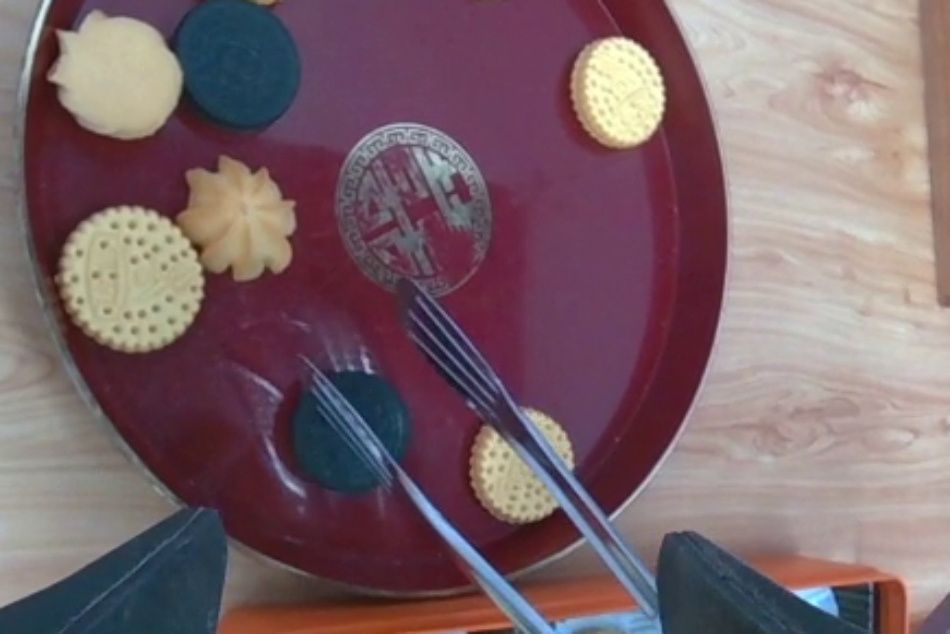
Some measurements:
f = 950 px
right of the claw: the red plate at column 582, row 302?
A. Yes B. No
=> A
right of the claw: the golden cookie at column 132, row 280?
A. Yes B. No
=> B
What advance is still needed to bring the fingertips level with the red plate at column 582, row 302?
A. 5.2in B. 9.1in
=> B
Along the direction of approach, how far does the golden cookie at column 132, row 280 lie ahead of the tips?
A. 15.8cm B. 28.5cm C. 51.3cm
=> A
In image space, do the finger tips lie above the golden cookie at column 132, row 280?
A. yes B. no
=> B
